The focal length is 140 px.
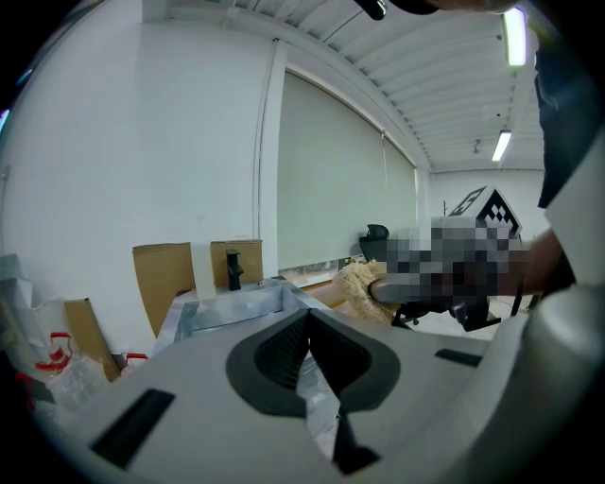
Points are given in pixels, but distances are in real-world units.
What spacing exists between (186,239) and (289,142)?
99.8cm

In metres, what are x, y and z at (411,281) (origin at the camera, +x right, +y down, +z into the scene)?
(0.109, 0.042, 0.122)

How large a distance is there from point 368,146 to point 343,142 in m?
0.538

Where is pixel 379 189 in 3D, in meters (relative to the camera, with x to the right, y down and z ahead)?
(1.029, -0.691, 1.774)

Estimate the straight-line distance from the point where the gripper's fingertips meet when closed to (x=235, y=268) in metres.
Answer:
0.490

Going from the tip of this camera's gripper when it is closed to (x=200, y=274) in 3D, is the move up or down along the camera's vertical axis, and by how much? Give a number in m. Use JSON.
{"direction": "down", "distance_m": 0.075}

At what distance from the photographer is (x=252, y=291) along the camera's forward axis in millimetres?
565

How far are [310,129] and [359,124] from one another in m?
0.958

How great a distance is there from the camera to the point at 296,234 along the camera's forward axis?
43.39 inches

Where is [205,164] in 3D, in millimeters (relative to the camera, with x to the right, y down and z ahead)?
(-476, -360, 560)

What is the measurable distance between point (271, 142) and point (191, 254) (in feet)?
2.296

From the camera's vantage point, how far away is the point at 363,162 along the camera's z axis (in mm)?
1550

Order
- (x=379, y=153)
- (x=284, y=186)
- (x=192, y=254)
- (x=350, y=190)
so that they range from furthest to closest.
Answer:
(x=379, y=153), (x=350, y=190), (x=284, y=186), (x=192, y=254)

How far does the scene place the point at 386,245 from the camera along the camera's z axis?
57.32 inches

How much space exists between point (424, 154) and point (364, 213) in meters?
2.925

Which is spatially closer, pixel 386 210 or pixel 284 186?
pixel 284 186

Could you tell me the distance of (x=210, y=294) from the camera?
1.537 ft

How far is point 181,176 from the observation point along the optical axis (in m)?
0.502

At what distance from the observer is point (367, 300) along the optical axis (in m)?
0.143

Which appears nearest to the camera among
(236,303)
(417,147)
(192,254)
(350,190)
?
(192,254)

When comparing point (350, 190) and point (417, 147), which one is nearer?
point (350, 190)

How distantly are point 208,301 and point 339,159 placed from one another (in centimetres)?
154.2

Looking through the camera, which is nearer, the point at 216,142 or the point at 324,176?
the point at 216,142

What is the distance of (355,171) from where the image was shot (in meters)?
1.471

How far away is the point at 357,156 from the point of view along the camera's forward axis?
148.7 centimetres

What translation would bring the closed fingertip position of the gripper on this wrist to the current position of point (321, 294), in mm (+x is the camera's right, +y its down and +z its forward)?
(100, 293, 752)

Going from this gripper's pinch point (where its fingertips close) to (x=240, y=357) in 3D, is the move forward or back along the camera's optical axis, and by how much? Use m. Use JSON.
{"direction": "back", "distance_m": 0.062}
